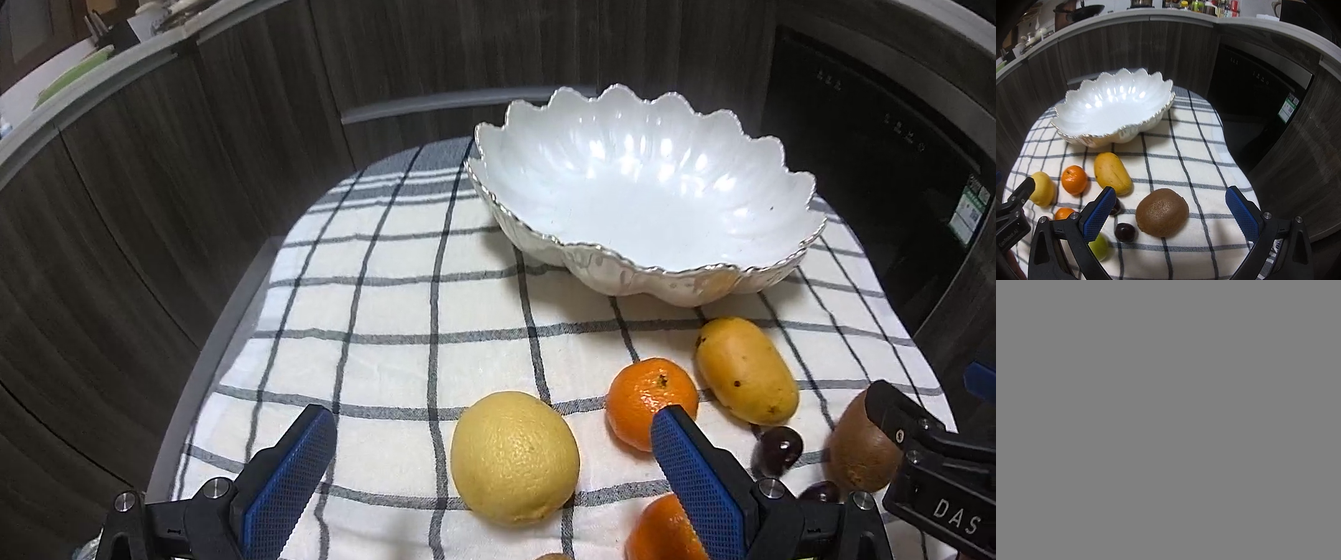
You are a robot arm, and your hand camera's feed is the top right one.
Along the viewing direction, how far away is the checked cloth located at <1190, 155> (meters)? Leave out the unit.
0.23
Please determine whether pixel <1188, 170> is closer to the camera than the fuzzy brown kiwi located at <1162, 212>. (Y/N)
N
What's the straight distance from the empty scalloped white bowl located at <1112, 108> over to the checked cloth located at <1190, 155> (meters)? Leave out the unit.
0.23
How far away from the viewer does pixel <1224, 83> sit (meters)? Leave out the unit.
0.59
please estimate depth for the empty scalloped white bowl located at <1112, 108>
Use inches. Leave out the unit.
12
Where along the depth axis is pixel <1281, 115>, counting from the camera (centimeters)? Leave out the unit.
27
